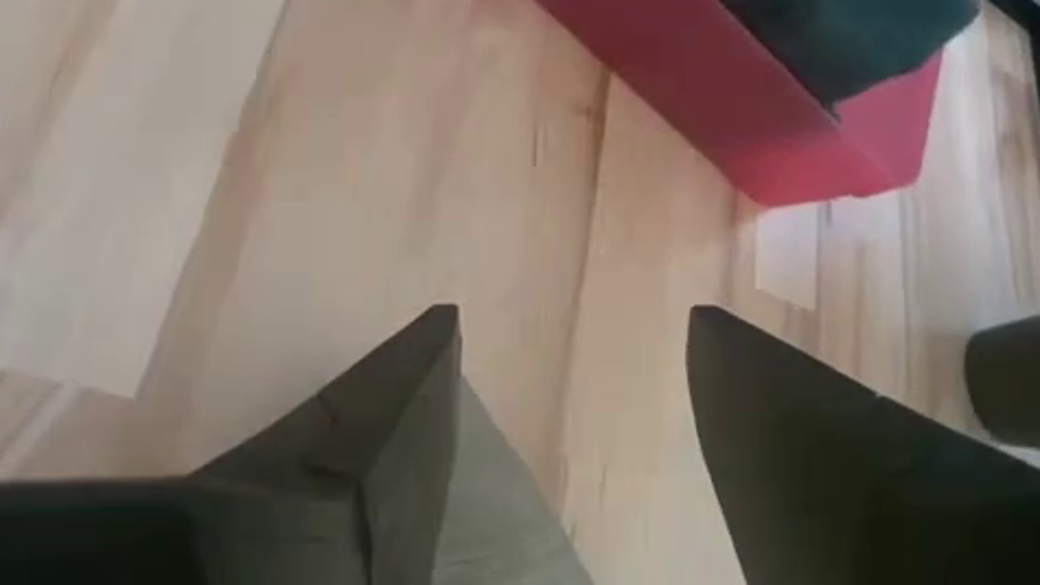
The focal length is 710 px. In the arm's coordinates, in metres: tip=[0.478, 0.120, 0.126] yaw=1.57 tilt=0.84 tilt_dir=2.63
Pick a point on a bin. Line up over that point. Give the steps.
Bin: pixel (697, 58)
Going straight down, the gripper lands at: (340, 405)
Error right in the image: about 0.122 m
Error up in the image: about 0.137 m
Image right, in the arm's axes = (cos(yaw), sin(yaw)) = (cos(1.57), sin(1.57)) = (0.001, 1.000)
Image up, in the arm's axes = (-sin(yaw), cos(yaw)) = (-1.000, 0.001)
Move = error right * image right + error up * image up = 0.122 * (0.001, 1.000) + 0.137 * (-1.000, 0.001) = (-0.137, 0.122) m
Target = tip + move = (0.478, 0.120) + (-0.137, 0.122) = (0.341, 0.242) m
Length of the move = sqrt((-0.137)^2 + 0.122^2) = 0.183 m
Lined up to begin with (within 0.02 m)? 0.183 >= 0.02, so no
